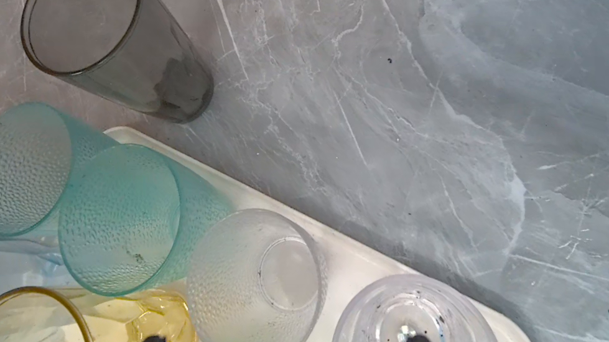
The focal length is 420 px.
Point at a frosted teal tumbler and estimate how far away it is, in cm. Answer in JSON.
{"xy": [142, 209], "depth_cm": 23.5}
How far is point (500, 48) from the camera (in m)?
0.333
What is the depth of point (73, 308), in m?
0.204
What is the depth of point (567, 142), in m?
0.304
